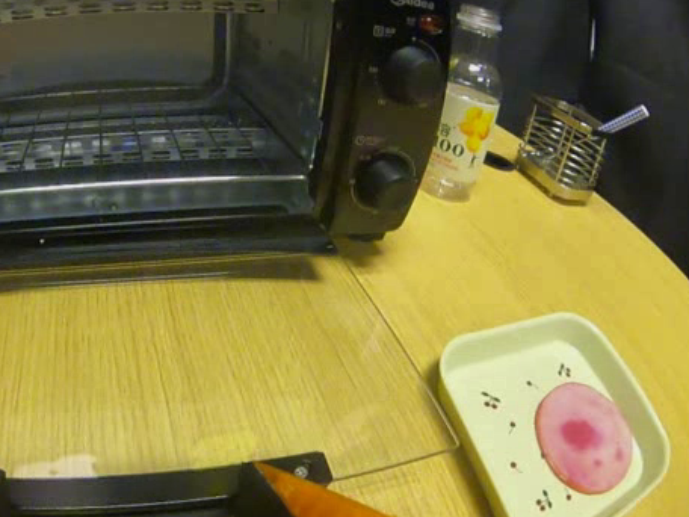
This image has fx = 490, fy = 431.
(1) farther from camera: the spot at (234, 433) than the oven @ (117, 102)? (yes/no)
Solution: No.
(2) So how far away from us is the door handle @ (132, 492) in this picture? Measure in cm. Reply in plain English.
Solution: The range from the camera to the door handle @ (132, 492) is 13.5 cm.
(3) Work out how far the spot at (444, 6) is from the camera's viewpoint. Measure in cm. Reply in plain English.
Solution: The estimated depth of the spot at (444, 6) from the camera is 21.8 cm.
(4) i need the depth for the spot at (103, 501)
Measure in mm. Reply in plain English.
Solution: The depth of the spot at (103, 501) is 127 mm.
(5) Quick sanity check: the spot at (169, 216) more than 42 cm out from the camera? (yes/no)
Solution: No.
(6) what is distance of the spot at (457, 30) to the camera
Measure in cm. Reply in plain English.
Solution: The spot at (457, 30) has a depth from the camera of 34.4 cm.
